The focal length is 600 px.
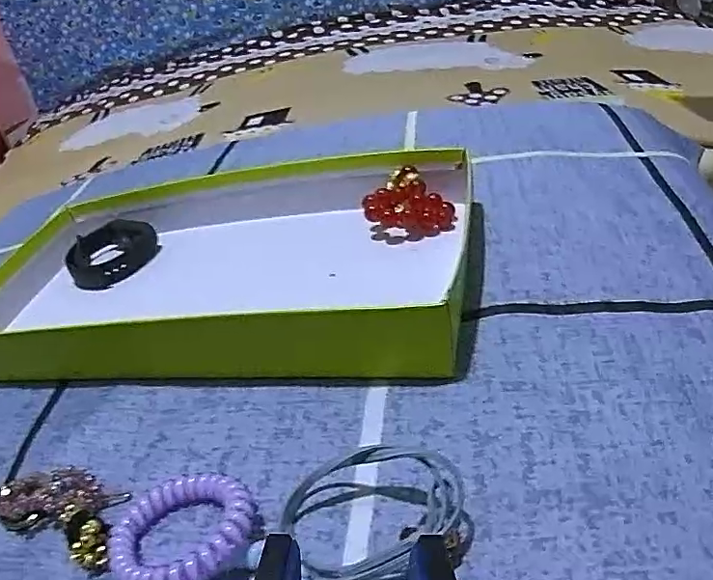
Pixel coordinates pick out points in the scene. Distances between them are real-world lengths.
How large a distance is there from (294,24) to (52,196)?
1035 mm

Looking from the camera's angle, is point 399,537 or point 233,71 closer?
point 399,537

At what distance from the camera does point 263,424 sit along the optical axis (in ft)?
0.699

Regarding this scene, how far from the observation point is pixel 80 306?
1.058 feet

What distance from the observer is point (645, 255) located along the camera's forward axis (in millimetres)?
258

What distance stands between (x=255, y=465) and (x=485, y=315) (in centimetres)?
11.1

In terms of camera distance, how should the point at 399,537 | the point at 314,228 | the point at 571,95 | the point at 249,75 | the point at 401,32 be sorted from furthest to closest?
the point at 401,32 → the point at 249,75 → the point at 571,95 → the point at 314,228 → the point at 399,537

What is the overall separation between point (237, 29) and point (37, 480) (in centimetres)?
141.7

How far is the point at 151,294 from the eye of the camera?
12.36 inches

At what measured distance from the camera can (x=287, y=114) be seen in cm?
82.8

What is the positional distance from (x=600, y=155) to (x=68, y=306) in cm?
34.2

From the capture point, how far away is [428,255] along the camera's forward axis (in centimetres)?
28.9

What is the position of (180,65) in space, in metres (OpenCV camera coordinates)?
(-0.427, -0.577, 1.371)

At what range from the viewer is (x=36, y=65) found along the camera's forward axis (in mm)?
1405

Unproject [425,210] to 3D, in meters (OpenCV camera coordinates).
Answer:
(0.035, -0.041, 0.304)

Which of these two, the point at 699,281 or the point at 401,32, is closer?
the point at 699,281

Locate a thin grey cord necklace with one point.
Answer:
(383, 515)

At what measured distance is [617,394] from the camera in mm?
192
